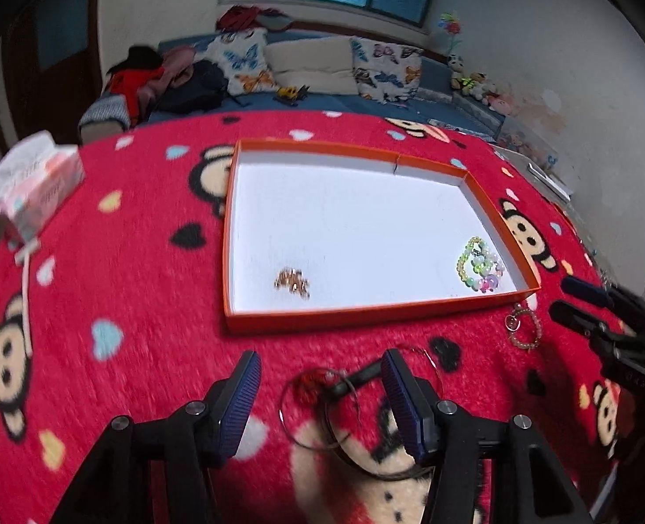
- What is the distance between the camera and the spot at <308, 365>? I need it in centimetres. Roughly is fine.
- about 16 centimetres
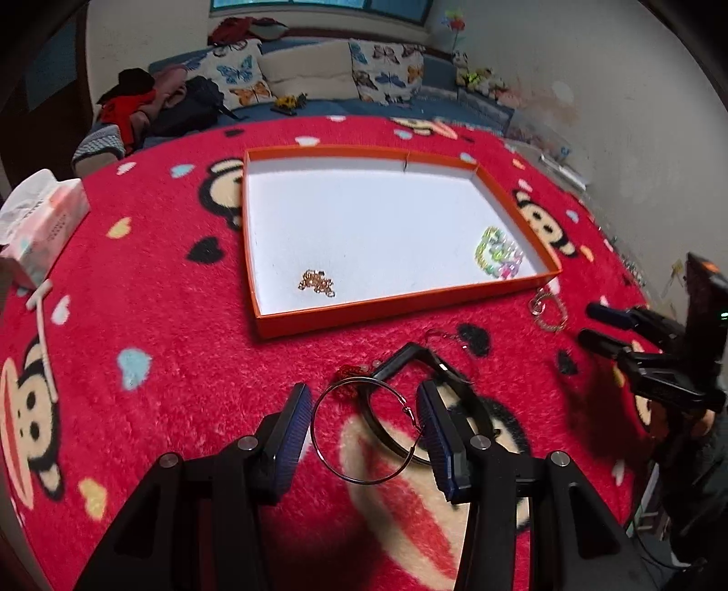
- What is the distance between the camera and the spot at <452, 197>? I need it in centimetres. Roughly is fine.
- about 30 centimetres
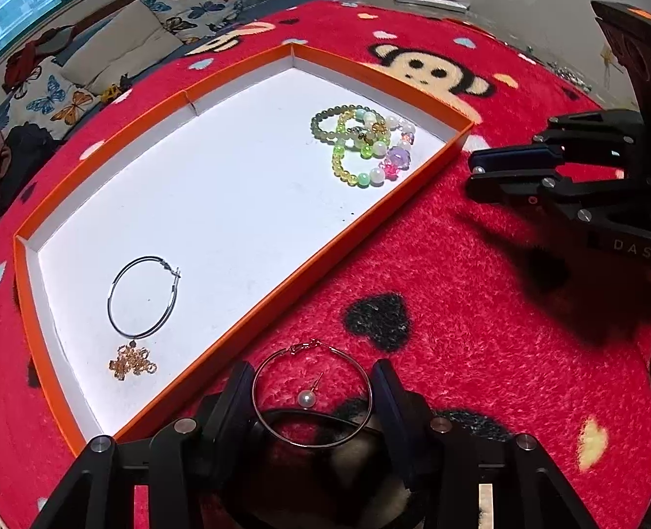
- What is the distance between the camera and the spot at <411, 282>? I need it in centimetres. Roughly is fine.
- about 15 centimetres
